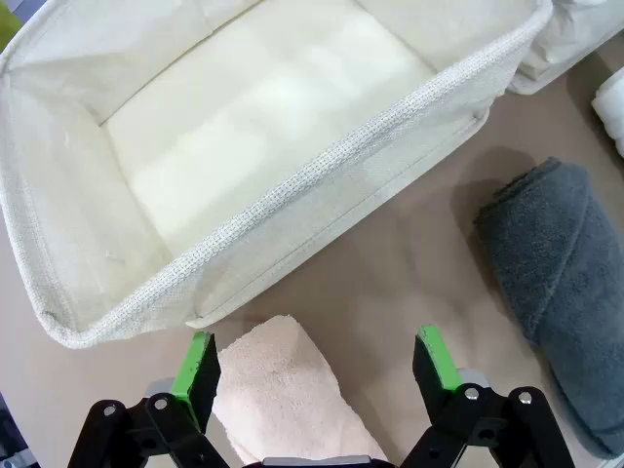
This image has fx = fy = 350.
What's the depth to the spot at pixel 579,74? Round it.
23 cm
Which is further off, the spot at pixel 291,281 or the spot at pixel 247,403?
The spot at pixel 291,281
dist the spot at pixel 183,272 to the spot at pixel 247,403? Round it.
10 cm
How much more distant from the viewpoint is the spot at pixel 183,272 than the spot at pixel 144,419? Round it.
4 cm
please estimate depth for the spot at pixel 145,154
Round it.
27 cm
Range to the spot at pixel 388,283? Round it.
24 cm
Judging from the image, how far is the spot at pixel 145,154 from the spot at pixel 388,283? Round it.
22 cm
